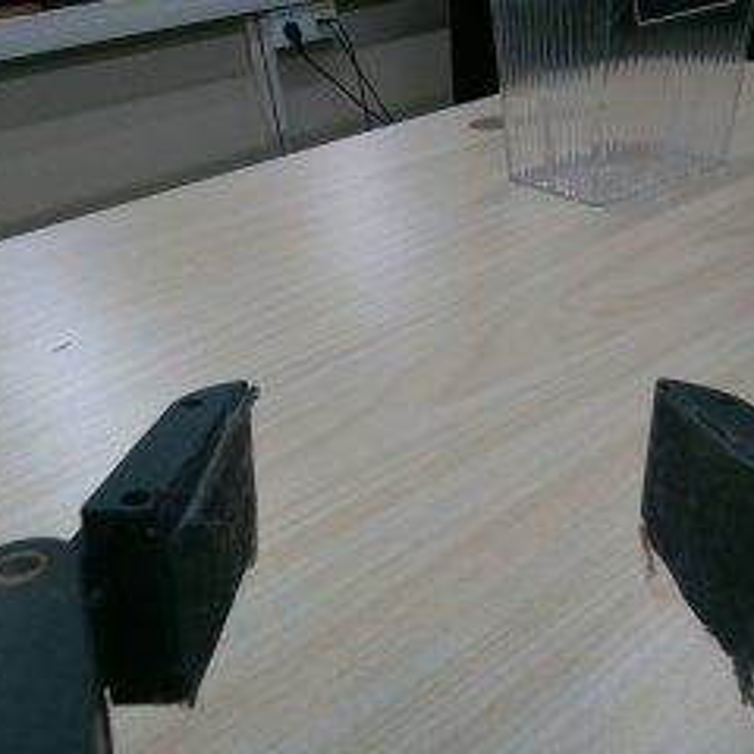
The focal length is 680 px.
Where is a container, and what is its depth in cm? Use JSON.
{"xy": [620, 70], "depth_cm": 31.1}
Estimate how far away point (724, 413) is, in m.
0.087
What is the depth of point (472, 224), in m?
0.353
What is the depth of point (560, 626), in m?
0.146
